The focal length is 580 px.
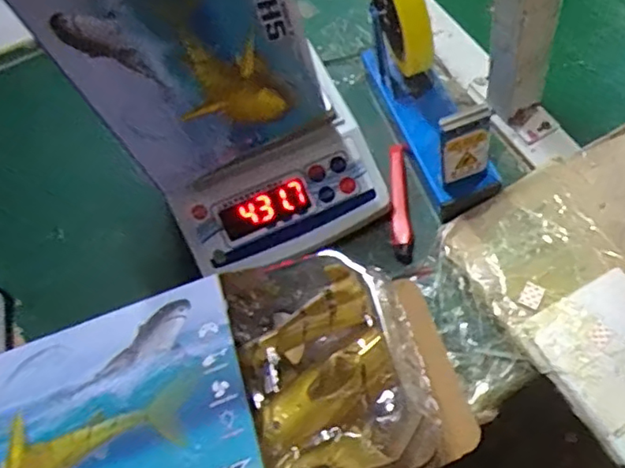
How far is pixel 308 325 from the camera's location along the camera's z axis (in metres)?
0.431

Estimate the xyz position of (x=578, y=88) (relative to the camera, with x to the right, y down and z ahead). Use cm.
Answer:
(27.1, -14.9, 55.3)

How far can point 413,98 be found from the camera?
21.56 inches

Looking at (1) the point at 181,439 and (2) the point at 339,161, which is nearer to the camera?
(1) the point at 181,439

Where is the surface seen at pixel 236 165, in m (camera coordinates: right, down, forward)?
(-0.060, -0.059, 0.508)

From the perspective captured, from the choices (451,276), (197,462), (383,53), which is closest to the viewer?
(197,462)

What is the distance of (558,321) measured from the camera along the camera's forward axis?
43.5 centimetres

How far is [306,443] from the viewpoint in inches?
15.31

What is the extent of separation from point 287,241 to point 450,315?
0.154 metres

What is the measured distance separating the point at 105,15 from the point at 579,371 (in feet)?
1.304

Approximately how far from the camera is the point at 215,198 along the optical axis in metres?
0.516

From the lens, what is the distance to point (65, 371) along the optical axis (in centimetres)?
40.1

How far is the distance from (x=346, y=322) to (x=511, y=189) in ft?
0.655

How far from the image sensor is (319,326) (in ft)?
1.402

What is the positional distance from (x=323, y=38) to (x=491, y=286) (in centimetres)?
36.1

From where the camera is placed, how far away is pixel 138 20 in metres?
0.370

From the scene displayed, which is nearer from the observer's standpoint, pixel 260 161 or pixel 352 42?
pixel 260 161

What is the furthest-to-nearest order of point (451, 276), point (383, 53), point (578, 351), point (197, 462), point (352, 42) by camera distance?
1. point (352, 42)
2. point (383, 53)
3. point (451, 276)
4. point (578, 351)
5. point (197, 462)

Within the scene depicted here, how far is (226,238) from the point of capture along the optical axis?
0.516m

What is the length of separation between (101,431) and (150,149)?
0.648 feet

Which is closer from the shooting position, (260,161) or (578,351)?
(578,351)

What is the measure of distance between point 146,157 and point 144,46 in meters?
0.099

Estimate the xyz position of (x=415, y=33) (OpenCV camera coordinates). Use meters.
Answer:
(0.084, -0.163, 0.459)
